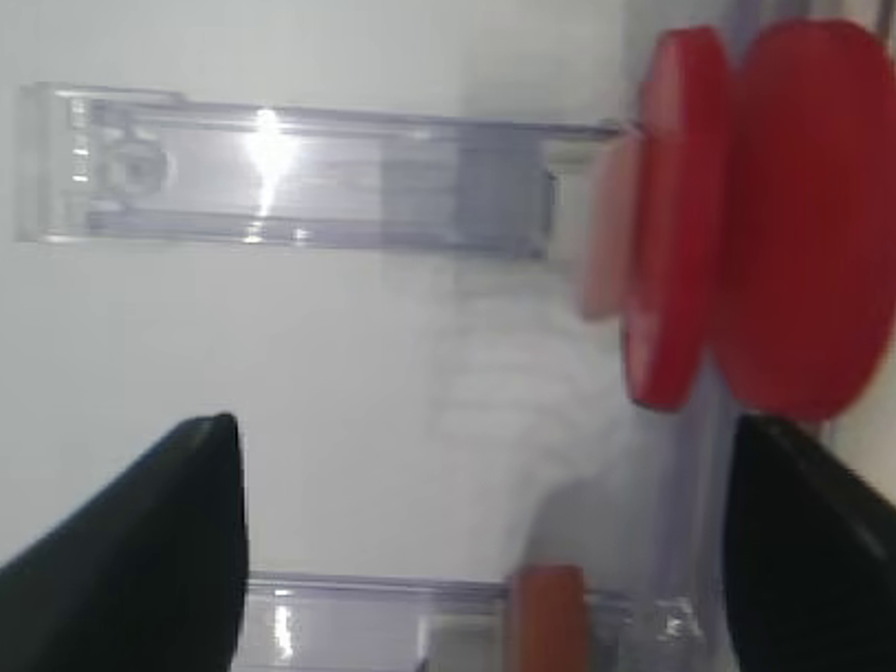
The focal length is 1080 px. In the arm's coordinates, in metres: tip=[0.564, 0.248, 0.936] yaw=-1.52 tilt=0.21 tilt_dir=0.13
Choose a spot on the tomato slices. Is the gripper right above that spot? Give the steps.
Tomato slices: pixel (773, 212)
Going straight down, the gripper lands at: (488, 219)
Gap right in the image ≈ 0.056 m
Gap up in the image ≈ 0.012 m
Image right, in the arm's axes = (cos(yaw), sin(yaw)) = (cos(-1.52), sin(-1.52)) = (0.051, -0.999)
Image up, in the arm's axes = (-sin(yaw), cos(yaw)) = (0.999, 0.051)
Move = gap right × image right + gap up × image up = 0.056 × (0.051, -0.999) + 0.012 × (0.999, 0.051) = (0.015, -0.055) m
Target = tip + move = (0.564, 0.248) + (0.015, -0.055) = (0.579, 0.193) m
Length of the move = √(0.015² + (-0.055)²) = 0.057 m
Lined up (within 0.02 m)? 0.057 ≥ 0.02, so no
